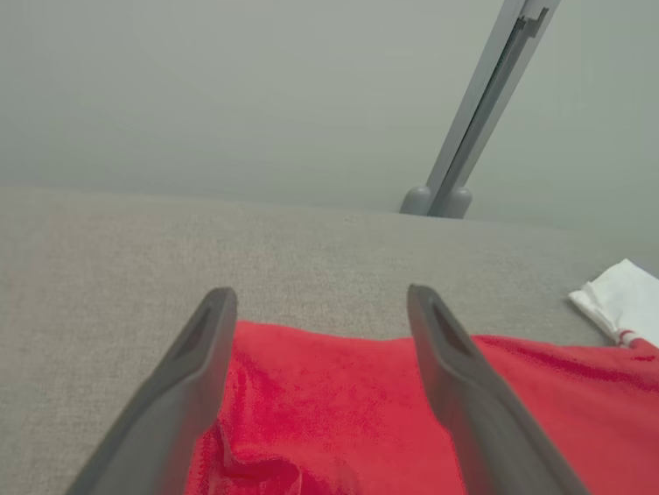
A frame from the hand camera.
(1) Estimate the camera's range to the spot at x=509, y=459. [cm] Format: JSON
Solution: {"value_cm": 6.0}
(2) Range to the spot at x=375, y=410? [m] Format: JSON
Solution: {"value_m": 0.189}
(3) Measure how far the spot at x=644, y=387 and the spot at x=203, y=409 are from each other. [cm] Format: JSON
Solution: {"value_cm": 25.9}
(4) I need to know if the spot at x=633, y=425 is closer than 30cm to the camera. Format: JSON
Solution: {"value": true}
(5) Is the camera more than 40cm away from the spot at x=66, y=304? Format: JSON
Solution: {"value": false}
